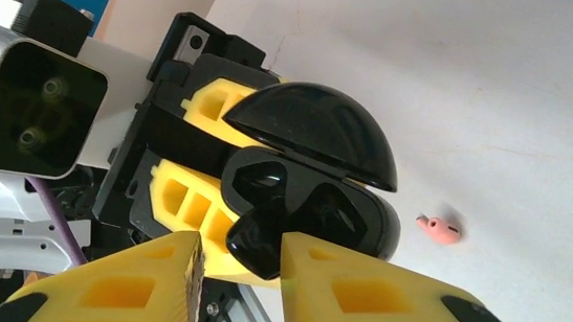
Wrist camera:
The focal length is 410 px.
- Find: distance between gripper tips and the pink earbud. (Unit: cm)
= 24.4
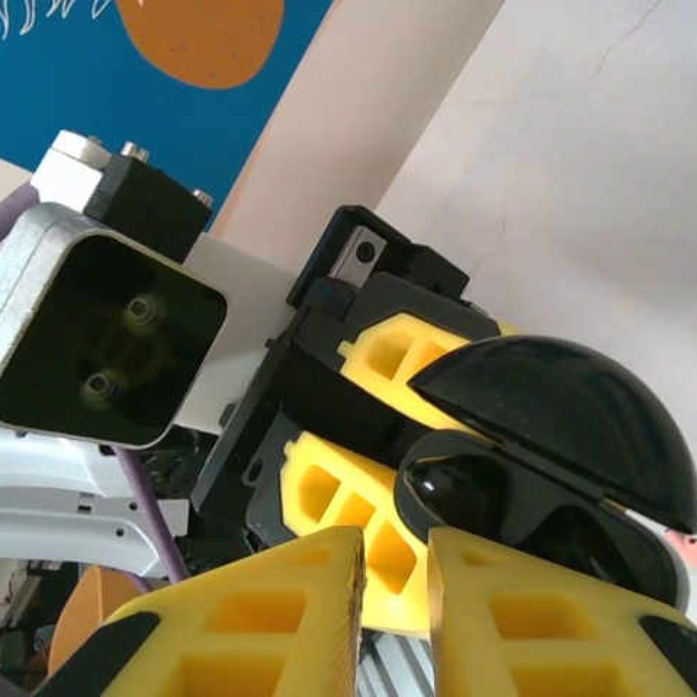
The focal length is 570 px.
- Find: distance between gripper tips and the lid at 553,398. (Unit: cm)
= 3.7
